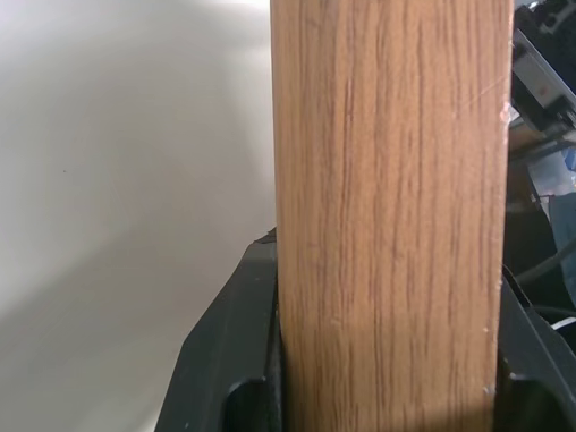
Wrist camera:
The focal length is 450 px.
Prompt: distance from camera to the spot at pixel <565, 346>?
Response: 6.2cm.

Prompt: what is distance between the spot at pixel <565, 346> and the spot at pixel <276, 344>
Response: 4.2cm.

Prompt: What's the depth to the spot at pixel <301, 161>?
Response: 5.7cm.

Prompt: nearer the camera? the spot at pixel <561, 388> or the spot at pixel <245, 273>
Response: The spot at pixel <561, 388>.

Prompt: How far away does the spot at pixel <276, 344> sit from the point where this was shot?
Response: 6.2cm.

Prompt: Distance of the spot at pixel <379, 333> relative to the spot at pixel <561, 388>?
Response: 2.4cm.

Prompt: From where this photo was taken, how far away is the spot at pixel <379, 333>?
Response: 5.6cm.

